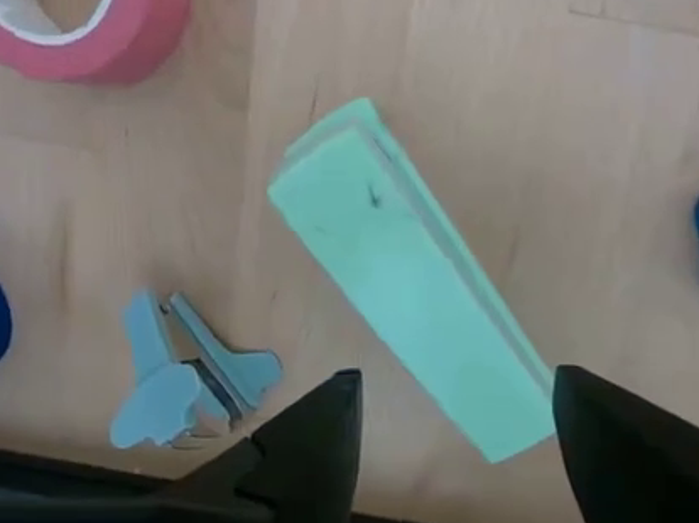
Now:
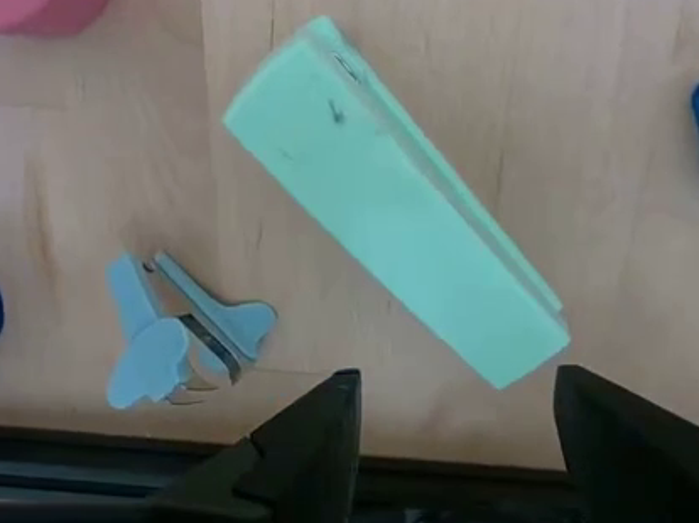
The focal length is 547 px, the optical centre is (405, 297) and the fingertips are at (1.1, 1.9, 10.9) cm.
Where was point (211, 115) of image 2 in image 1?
[246, 174]
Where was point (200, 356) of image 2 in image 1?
[206, 403]
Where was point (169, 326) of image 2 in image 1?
[183, 372]
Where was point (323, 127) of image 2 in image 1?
[359, 207]
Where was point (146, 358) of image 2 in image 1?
[154, 401]
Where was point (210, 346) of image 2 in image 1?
[214, 392]
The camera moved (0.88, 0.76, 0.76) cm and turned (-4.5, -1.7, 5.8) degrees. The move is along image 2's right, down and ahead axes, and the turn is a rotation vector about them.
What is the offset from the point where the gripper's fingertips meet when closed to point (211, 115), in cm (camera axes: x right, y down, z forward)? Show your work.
Match in image 1: (246, 174)
Lens distortion: small
Corrected for the turn = (246, 174) rotated by (4.5, 1.7, -5.8) degrees = (247, 146)
Disparity in x = 247 − 211 = 36 px
Pixels from centre = 247 − 405 = -158 px
Depth = (focal length × move right − pixels from centre × move ahead) / disparity = (547 × 0.88 − (-158) × 0.76) / 36 = (481.36 − (-120.08)) / 36 = 601.44 / 36 = 16.7 cm
Right of the camera = (x − centre x) × depth / focal length = (211 − 405) × 16.7 / 547 = -5.9 cm
Down from the camera = (y − centre y) × depth / focal length = (115 − 297) × 16.7 / 547 = -5.6 cm
From the fingertips = (right, down, depth) − fingertips = (-5.9, -5.6, 16.7) − (1.1, 1.9, 10.9) = (-7.0, -7.5, 5.8) cm
Would closing now pinch that exact spot? no
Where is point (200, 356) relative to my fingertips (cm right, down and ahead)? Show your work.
Match in image 1: (206, 403)
Lens distortion: small
Corrected for the turn = (206, 403) rotated by (4.5, 1.7, -5.8) degrees = (236, 376)
Disparity in x = 236 − 200 = 36 px
Pixels from centre = 236 − 405 = -169 px
Depth = (focal length × move right − pixels from centre × move ahead) / disparity = (547 × 0.88 − (-169) × 0.76) / 36 = (481.36 − (-128.44)) / 36 = 609.8 / 36 = 16.9 cm
Right of the camera = (x − centre x) × depth / focal length = (200 − 405) × 16.9 / 547 = -6.3 cm
Down from the camera = (y − centre y) × depth / focal length = (356 − 297) × 16.9 / 547 = 1.8 cm
From the fingertips = (right, down, depth) − fingertips = (-6.3, 1.8, 16.9) − (1.1, 1.9, 10.9) = (-7.4, -0.1, 6.0) cm
Would closing now pinch that exact spot? no
